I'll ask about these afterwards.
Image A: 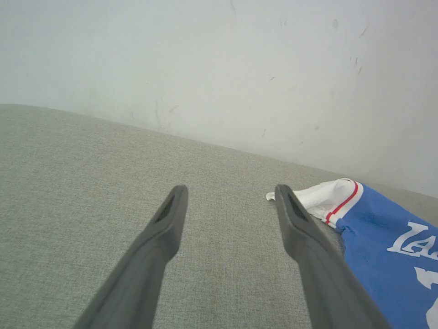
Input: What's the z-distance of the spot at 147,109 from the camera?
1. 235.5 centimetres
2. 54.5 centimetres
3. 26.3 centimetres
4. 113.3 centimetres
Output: 2.
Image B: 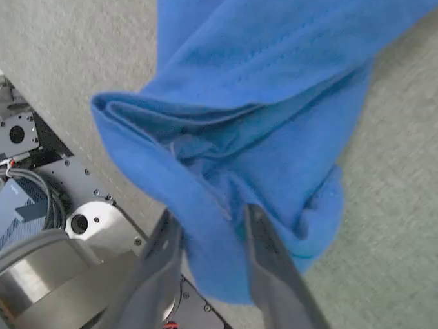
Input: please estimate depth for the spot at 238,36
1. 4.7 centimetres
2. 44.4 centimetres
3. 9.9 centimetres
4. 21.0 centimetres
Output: 3.
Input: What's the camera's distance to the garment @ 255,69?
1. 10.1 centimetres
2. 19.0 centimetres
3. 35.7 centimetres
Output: 1.
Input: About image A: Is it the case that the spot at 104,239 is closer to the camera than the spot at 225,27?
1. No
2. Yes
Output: 2.
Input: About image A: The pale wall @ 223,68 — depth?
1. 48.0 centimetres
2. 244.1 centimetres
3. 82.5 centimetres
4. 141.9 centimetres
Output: 1.
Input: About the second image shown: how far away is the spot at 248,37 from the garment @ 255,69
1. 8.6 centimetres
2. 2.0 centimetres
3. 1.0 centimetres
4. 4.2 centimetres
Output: 3.
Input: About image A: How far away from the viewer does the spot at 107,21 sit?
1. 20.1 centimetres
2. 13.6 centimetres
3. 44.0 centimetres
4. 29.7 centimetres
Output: 3.
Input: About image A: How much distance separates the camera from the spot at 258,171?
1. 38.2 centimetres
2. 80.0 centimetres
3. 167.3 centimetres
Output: 1.
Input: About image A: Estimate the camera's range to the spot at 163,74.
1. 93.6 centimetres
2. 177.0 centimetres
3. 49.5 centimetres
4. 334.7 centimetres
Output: 3.
